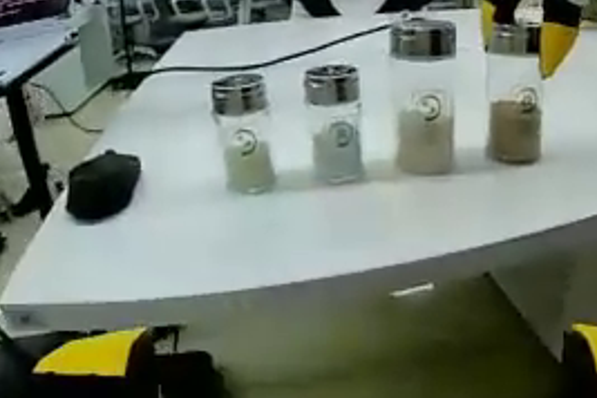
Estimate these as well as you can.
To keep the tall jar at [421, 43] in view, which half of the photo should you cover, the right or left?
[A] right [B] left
B
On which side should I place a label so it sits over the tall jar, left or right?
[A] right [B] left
A
